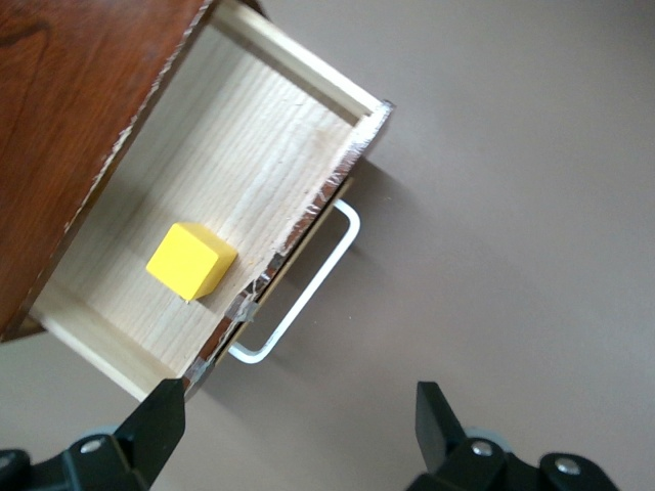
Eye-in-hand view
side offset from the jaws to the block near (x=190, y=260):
Left: 4.1 inches
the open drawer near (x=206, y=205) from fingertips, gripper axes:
Left: 4.1 inches; up: 2.9 inches; forward: 8.9 inches
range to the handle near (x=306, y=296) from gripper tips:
7.0 inches
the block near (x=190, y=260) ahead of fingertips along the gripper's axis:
6.8 inches
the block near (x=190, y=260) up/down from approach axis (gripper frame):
Up: 1.1 inches
